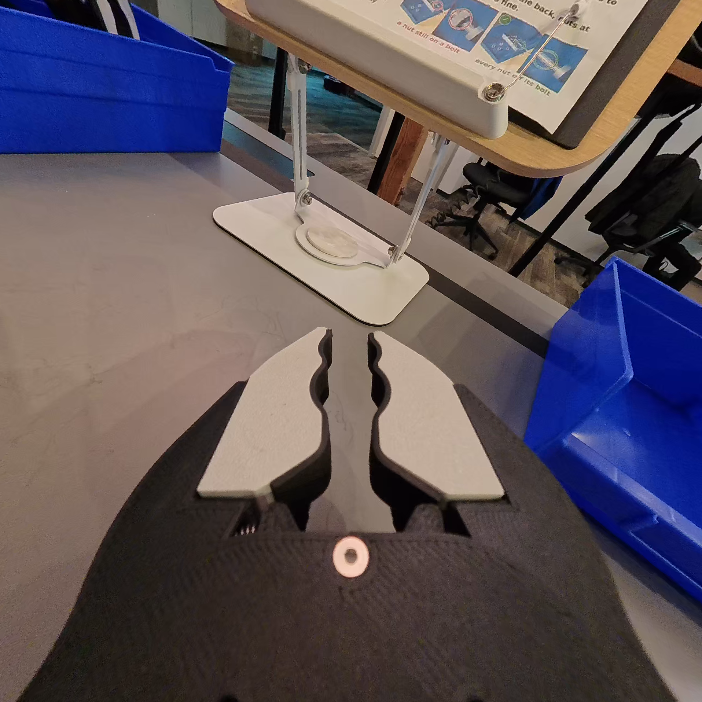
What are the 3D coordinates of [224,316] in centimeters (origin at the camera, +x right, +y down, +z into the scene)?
(-9.8, -2.6, 22.8)

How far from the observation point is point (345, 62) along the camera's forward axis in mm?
210

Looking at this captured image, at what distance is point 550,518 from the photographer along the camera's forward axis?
60 millimetres

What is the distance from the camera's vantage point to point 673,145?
2783 millimetres

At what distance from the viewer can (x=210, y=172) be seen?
1.237ft

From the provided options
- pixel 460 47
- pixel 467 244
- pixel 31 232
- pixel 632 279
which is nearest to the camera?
pixel 460 47

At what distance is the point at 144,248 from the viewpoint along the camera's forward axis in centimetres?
24.8

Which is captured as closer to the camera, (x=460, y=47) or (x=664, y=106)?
(x=460, y=47)

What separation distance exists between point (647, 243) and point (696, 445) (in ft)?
11.524

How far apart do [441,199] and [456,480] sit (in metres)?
4.046

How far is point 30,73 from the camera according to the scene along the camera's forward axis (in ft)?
0.806

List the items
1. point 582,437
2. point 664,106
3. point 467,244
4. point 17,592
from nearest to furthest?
point 17,592 → point 582,437 → point 664,106 → point 467,244

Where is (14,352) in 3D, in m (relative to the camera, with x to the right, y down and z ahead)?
(-0.184, 0.001, 0.162)

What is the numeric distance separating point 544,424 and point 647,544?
8.4 cm

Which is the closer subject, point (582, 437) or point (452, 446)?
point (452, 446)

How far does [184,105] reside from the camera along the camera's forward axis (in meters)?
0.350

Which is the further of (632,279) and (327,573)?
(632,279)

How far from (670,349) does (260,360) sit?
17.81 inches

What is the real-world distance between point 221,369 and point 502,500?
0.180 meters

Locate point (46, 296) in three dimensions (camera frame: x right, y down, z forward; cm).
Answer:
(-19.6, -3.5, 19.0)

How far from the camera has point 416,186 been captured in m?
3.550

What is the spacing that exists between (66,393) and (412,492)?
0.618ft

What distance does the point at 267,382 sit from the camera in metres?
0.095
